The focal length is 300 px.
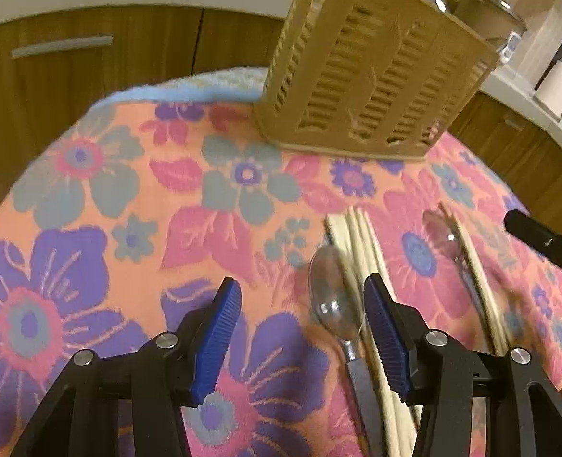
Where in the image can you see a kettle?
[561,87]

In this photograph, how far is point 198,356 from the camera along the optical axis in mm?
77

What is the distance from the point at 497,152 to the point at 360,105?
795 mm

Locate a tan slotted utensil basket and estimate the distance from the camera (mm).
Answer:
[375, 68], 174 mm

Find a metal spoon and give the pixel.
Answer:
[332, 305]

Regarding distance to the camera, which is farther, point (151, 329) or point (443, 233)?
point (443, 233)

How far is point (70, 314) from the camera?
108mm

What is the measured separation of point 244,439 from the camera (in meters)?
0.103

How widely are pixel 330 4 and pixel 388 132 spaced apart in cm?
12.6

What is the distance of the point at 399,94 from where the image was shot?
19.6 centimetres

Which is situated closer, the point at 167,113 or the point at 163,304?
the point at 163,304

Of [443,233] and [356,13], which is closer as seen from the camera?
[356,13]

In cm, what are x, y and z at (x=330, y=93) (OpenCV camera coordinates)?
(3.3, -9.3, 18.8)

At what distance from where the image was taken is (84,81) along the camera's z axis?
278 mm

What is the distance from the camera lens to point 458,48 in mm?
164

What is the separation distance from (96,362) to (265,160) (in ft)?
0.563

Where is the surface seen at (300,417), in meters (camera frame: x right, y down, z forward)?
(0.007, 0.087, 0.115)

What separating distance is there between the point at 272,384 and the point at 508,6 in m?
1.138

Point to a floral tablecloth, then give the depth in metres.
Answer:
[121,199], 0.153 metres

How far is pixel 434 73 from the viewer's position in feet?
0.602

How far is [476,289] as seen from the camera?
19.4 cm
